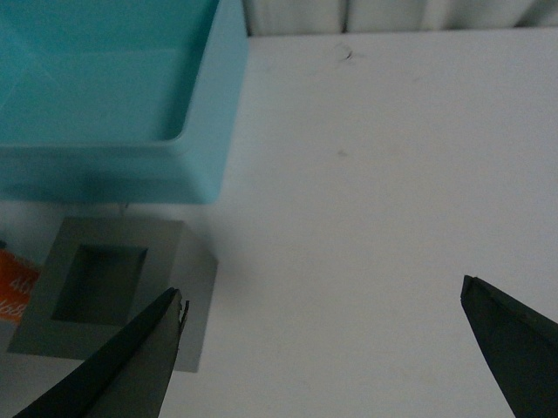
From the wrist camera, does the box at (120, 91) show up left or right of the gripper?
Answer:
Going by the photo, left.
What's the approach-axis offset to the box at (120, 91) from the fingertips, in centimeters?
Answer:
Approximately 35.3 centimeters.
